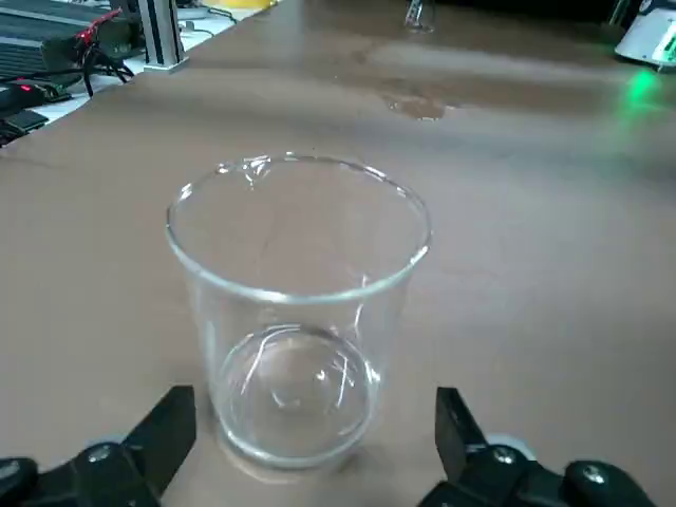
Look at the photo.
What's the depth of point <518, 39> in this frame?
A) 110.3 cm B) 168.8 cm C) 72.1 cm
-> A) 110.3 cm
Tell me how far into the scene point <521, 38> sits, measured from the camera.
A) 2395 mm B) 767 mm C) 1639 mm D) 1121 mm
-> D) 1121 mm
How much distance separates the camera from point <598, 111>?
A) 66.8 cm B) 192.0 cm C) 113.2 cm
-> A) 66.8 cm
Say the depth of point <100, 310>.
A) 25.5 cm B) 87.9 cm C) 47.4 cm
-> A) 25.5 cm
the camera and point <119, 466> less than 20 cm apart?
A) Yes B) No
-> A) Yes
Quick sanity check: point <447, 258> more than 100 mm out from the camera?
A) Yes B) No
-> A) Yes
